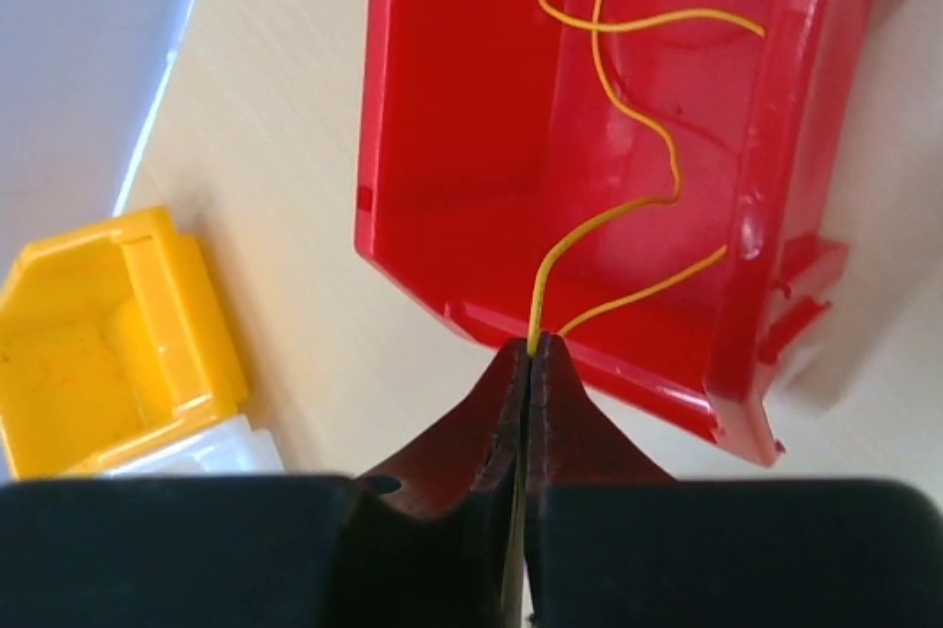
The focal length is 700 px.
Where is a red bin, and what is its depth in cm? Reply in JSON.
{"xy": [496, 144], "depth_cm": 23.0}
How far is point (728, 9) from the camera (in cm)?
20.8
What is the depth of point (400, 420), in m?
0.33
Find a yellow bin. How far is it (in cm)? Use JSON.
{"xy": [115, 361], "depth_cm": 47.9}
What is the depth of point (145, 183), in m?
0.43
